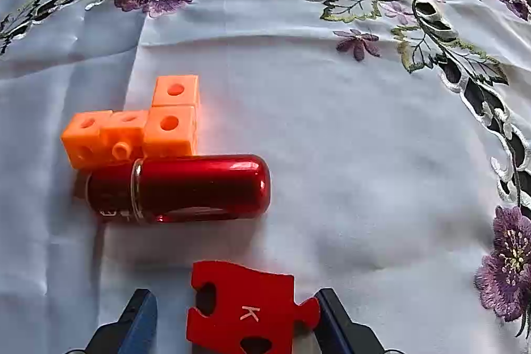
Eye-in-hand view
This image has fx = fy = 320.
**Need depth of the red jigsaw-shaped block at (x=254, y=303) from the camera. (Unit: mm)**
104 millimeters

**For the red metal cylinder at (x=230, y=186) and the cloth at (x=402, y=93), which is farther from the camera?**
the cloth

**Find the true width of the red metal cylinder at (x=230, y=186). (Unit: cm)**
2.4 centimeters

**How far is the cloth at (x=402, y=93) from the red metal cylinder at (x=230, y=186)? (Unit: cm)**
11.4 centimeters

